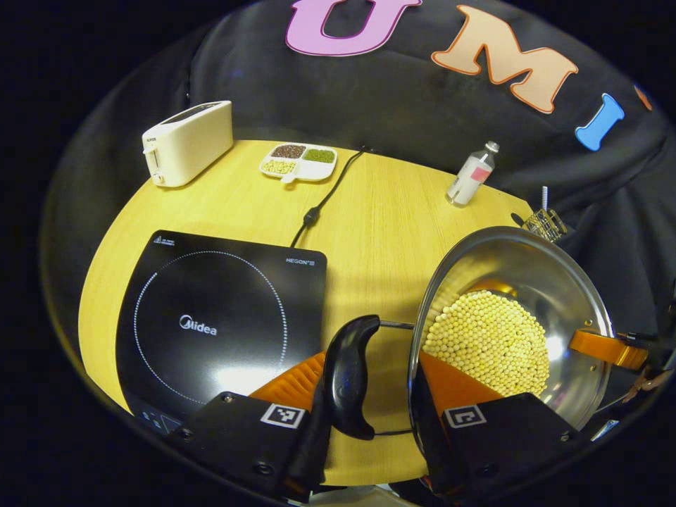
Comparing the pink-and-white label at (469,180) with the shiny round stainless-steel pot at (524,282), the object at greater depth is the pink-and-white label.
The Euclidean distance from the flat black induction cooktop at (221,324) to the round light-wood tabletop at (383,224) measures 12.3 inches.
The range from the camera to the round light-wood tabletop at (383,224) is 15.5 inches.
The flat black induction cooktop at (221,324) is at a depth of 7.8 inches.
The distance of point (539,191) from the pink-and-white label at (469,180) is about 15.8 inches.
